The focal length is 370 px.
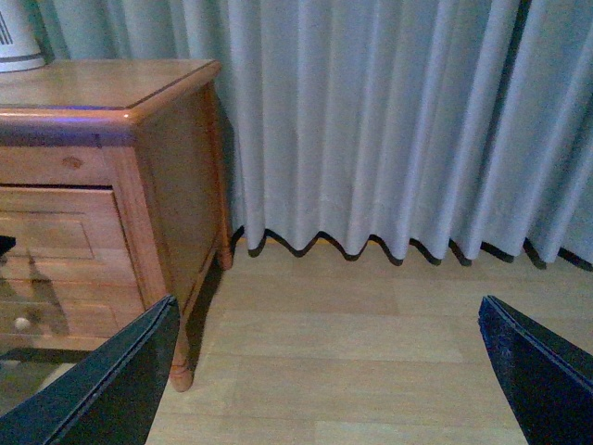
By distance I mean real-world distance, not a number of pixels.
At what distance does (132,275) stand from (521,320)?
521mm

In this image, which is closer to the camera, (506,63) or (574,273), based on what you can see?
(506,63)

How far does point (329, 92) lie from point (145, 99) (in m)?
0.464

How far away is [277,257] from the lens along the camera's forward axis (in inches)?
41.01

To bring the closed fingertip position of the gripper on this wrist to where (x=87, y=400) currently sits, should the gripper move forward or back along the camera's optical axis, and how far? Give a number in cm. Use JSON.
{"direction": "back", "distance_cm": 3.6}

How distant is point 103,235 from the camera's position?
0.486 metres

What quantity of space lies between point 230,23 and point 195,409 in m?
0.732

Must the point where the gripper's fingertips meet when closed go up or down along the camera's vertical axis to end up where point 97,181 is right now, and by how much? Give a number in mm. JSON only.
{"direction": "up", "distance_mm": 78}

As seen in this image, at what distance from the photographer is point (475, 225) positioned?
0.934 metres

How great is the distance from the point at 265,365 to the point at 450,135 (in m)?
0.649

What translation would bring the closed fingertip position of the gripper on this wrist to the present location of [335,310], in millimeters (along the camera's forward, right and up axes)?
(767, 84, -173)

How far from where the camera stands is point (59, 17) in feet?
2.373

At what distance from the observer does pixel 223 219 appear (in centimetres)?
90.1

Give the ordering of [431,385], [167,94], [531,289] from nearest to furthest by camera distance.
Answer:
1. [167,94]
2. [431,385]
3. [531,289]

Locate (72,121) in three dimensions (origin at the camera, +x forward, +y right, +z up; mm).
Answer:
(406, -249, 117)

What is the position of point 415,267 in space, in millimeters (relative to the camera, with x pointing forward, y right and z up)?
(1011, 326, -111)

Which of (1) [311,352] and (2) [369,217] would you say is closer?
(1) [311,352]

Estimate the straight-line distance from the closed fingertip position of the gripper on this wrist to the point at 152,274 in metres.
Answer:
0.468

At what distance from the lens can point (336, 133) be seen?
85.7 centimetres

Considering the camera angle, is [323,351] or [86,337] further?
[323,351]

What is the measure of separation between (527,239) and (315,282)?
26.12 inches

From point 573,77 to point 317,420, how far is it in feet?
2.689

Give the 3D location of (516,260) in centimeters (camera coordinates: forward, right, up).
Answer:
(103.8, 62.3, -9.4)

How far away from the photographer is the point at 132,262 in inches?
20.04

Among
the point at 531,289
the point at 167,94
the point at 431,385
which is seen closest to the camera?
the point at 167,94

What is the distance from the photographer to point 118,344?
0.079 m

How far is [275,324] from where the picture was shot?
82.6 cm
